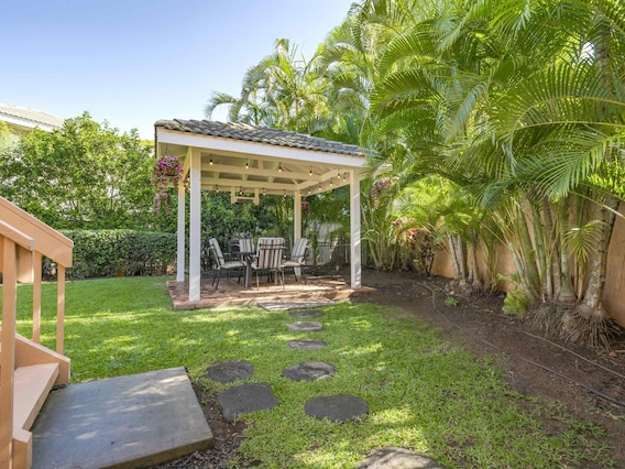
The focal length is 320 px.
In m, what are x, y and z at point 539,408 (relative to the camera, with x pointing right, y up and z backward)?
(1.75, -1.34, -2.39)

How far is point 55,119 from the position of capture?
17.4 m

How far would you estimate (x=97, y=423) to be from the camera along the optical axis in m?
2.14

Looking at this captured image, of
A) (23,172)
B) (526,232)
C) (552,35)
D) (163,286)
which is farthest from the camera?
(23,172)

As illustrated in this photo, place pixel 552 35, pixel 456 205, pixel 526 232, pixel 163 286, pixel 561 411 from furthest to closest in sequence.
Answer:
pixel 163 286 > pixel 456 205 > pixel 526 232 > pixel 552 35 > pixel 561 411

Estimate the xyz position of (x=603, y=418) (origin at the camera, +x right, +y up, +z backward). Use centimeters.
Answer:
(212, -134, -225)

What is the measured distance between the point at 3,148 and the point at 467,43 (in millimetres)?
13231

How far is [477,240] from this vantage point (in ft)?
20.0

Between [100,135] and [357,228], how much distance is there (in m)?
9.36

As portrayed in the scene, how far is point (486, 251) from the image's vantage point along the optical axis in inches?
238

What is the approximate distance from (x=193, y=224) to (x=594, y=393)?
5676 mm

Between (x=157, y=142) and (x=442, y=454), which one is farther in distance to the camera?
(x=157, y=142)

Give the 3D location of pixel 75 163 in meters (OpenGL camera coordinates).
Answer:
(-7.64, 2.29, -10.44)

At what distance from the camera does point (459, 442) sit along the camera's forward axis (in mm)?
1992

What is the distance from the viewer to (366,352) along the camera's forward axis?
3566 millimetres

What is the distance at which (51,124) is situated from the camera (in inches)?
569

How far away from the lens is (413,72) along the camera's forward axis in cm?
416

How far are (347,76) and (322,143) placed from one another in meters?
3.88

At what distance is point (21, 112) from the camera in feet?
50.3

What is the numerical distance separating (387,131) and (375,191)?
149 inches

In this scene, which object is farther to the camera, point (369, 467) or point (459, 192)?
point (459, 192)

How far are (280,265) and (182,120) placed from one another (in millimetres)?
3600

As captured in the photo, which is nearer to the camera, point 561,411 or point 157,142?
point 561,411
